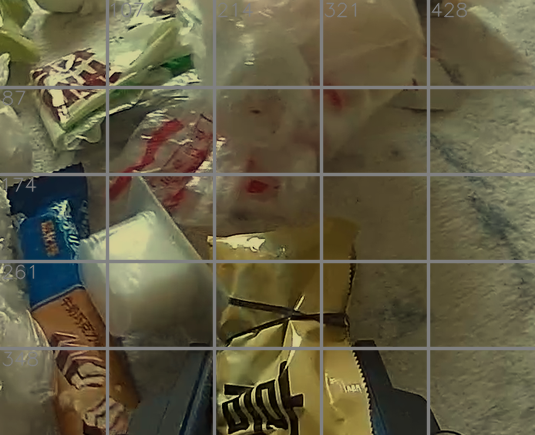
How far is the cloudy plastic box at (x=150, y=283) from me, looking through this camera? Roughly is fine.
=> 111mm
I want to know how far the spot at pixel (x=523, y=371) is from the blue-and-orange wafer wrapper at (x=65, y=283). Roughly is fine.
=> 133mm
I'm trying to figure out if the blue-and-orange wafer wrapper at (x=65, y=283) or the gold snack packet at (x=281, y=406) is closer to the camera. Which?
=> the gold snack packet
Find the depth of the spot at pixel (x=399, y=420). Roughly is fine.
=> 82mm
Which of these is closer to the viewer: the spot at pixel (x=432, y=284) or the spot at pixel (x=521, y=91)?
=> the spot at pixel (x=432, y=284)
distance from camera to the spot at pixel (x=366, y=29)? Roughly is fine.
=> 125mm
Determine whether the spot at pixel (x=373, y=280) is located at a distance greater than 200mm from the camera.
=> no
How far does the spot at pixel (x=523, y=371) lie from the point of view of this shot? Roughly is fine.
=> 118mm
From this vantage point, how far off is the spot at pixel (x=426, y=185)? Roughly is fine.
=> 155mm
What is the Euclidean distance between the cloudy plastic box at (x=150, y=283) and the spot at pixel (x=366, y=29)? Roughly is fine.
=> 89mm
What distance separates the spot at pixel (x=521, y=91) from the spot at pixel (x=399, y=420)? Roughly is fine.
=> 161mm
